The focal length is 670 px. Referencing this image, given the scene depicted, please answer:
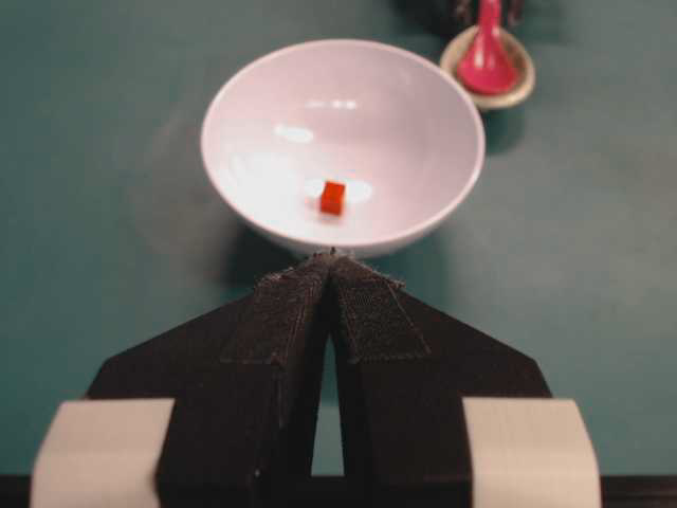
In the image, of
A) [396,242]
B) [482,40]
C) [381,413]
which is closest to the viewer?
[381,413]

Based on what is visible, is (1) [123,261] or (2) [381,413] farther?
(1) [123,261]

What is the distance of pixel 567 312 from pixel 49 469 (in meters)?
0.291

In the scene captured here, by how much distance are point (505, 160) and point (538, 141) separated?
26mm

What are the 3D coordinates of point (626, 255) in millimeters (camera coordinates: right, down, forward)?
(153, 3, 341)

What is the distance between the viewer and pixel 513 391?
8.0 cm

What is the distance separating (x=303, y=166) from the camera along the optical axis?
0.364 metres

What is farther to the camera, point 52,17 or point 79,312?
point 52,17

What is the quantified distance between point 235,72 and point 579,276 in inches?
9.20

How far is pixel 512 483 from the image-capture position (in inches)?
2.70

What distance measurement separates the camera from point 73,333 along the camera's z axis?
31.6 cm

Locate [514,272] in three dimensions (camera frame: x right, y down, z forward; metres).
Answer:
(0.094, 0.011, 0.336)

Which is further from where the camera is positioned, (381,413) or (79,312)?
(79,312)

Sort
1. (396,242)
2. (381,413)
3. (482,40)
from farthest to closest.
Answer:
1. (482,40)
2. (396,242)
3. (381,413)

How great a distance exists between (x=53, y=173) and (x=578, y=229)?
11.20 inches

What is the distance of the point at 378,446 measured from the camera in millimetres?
73

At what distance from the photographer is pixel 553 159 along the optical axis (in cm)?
37.7

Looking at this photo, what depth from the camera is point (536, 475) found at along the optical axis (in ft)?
0.226

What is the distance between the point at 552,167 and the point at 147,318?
231mm

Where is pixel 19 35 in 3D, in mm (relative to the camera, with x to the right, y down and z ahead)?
(-199, -139, 435)

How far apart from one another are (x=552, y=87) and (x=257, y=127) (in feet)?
0.612

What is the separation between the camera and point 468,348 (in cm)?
9.0

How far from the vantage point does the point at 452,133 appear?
0.332 metres
